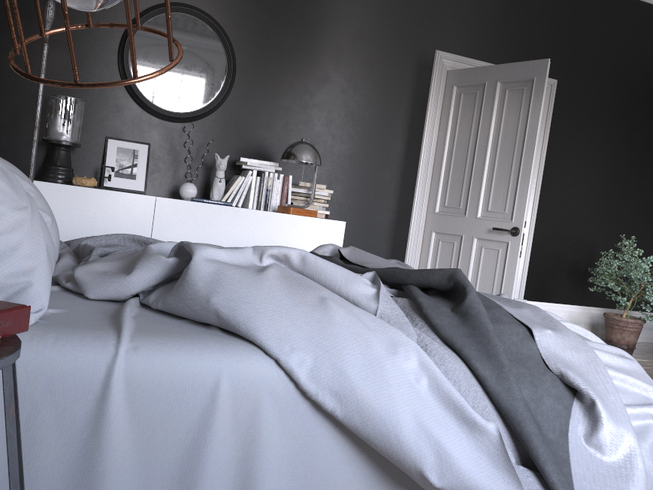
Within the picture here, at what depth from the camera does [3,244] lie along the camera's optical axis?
63.0 inches

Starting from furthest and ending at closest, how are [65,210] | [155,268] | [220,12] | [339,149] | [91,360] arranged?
[339,149] > [220,12] > [65,210] > [155,268] > [91,360]

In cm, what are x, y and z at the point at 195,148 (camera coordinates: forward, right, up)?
(537, -106, 78)

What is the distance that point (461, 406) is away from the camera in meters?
1.72

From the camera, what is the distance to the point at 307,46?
5.64 m

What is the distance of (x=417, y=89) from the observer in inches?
239

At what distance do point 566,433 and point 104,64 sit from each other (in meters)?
4.41

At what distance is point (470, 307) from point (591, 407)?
43 cm

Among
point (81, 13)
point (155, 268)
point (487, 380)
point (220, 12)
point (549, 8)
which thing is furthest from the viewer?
point (549, 8)

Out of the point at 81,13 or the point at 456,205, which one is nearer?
the point at 81,13

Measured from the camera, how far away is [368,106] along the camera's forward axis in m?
5.91

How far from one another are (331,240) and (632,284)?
320cm

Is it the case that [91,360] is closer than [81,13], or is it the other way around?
[91,360]

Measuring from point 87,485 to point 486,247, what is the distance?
460 cm

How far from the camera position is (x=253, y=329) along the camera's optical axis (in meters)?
1.71

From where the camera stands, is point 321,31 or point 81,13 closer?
point 81,13

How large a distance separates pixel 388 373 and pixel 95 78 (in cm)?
414

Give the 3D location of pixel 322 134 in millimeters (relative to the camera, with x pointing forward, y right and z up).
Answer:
(5769, -33, 959)

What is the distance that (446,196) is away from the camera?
6068 millimetres

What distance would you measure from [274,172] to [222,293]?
3556mm

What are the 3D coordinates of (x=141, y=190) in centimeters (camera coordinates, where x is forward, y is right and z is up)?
(513, -143, 42)

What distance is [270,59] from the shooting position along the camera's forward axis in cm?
553

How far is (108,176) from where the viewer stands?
16.2ft
